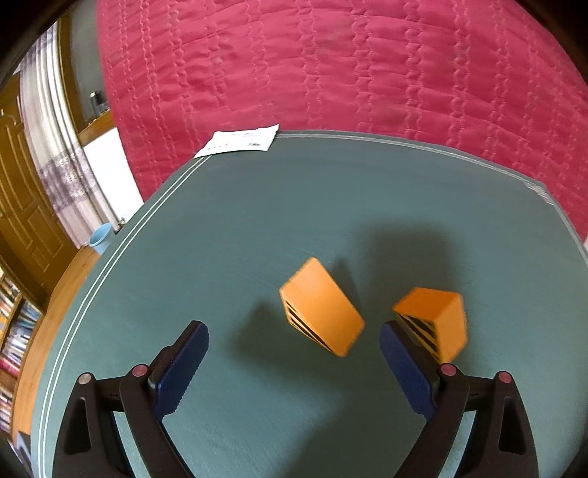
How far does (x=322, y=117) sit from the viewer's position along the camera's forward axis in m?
0.389

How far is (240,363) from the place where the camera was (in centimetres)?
13.3

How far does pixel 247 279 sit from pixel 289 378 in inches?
3.32

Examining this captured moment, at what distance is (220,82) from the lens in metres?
0.362

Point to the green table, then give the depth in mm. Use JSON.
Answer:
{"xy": [257, 220], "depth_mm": 223}

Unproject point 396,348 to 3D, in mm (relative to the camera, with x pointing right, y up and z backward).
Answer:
(46, -41, -91)

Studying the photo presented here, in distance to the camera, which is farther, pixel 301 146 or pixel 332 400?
pixel 301 146

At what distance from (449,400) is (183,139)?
0.650 meters

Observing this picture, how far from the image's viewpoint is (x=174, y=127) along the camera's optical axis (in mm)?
455

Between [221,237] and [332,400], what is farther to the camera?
[221,237]

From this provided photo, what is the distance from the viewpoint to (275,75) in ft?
1.117

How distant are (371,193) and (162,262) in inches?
9.21

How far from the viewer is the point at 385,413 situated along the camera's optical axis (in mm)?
103

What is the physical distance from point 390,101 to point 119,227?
2.026m

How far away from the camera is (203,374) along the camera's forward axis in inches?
5.05

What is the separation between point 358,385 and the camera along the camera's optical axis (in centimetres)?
11.7

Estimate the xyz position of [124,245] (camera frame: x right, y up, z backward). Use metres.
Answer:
(-0.215, 0.018, -0.226)

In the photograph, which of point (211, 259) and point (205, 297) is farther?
point (211, 259)
